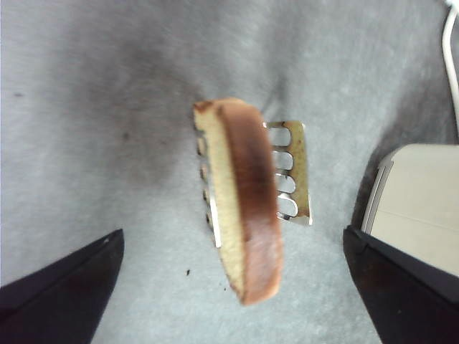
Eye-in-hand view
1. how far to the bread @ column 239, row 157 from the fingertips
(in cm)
Around 3.4 cm.
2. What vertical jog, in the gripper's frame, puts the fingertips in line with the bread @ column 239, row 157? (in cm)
Up 3.0 cm.
